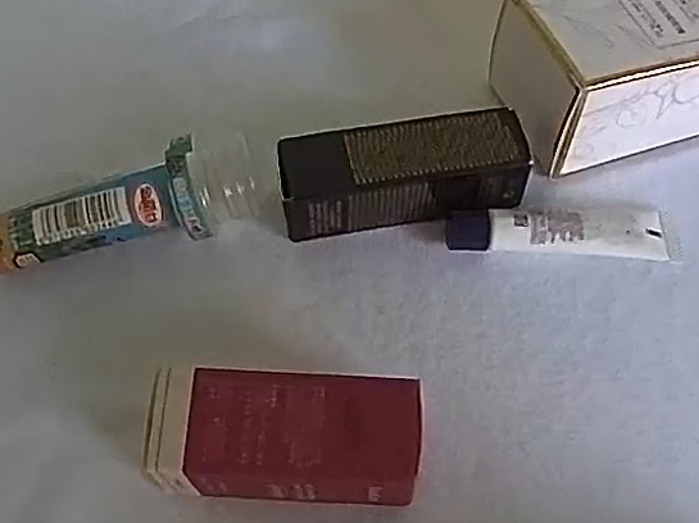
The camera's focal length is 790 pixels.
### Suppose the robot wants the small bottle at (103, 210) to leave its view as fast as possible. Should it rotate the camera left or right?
right

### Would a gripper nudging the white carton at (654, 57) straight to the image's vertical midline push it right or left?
left

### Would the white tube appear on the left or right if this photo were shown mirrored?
left

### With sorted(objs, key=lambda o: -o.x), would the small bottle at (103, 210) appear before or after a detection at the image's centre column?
after

